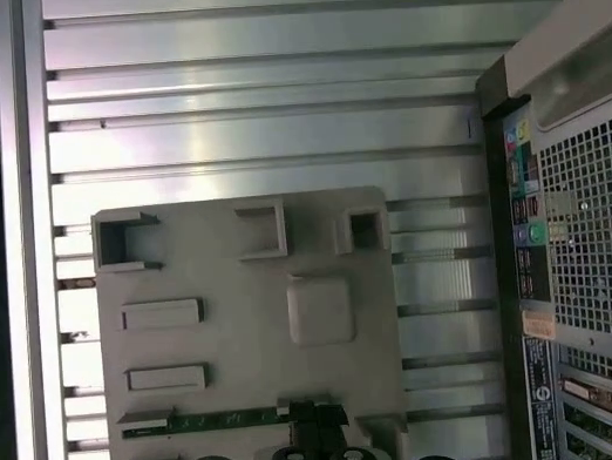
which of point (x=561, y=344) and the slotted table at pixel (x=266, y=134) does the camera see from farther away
The slotted table at pixel (x=266, y=134).
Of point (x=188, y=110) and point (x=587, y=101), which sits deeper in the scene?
Point (x=188, y=110).
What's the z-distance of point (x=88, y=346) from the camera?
13.1in.
